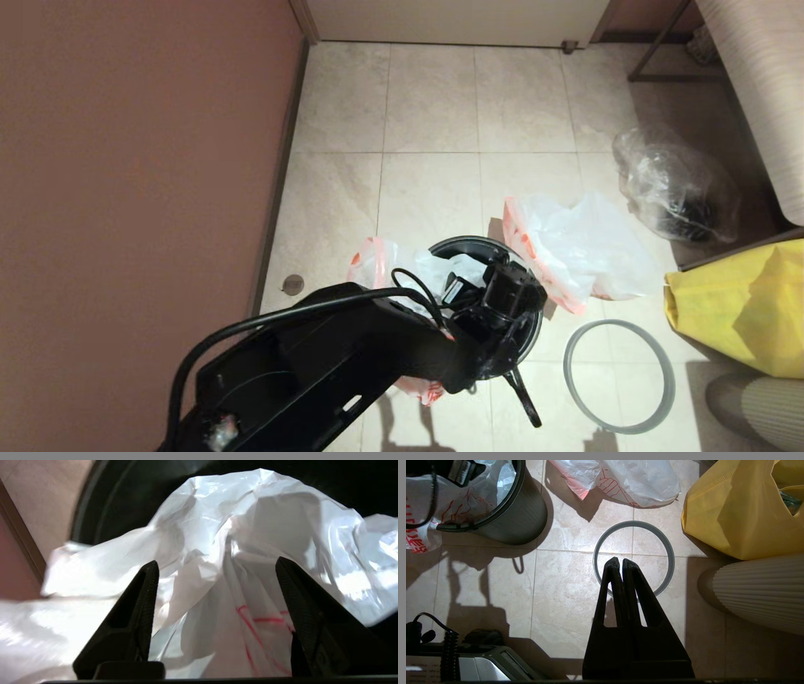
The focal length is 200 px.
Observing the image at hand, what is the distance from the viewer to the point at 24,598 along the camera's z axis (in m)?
0.505

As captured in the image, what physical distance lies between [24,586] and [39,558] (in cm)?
9.8

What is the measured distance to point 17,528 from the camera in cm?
56.8

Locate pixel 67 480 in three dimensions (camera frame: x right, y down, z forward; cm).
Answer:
(-33.9, -25.1, 52.5)

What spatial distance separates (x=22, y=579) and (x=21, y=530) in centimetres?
15.4

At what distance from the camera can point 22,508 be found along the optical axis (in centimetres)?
61.2

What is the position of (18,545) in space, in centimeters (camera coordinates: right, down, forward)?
(-48.7, -8.4, 55.1)

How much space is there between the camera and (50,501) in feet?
1.842

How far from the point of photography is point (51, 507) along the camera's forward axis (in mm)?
562

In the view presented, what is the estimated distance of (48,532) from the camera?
58.3cm

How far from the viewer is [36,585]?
54.1cm

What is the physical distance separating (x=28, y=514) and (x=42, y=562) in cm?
16.1

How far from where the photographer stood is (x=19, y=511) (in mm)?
615

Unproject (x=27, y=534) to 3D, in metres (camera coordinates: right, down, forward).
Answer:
(-0.488, -0.117, 0.582)

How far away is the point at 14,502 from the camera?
2.021 ft

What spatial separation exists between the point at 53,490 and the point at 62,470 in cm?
6.4
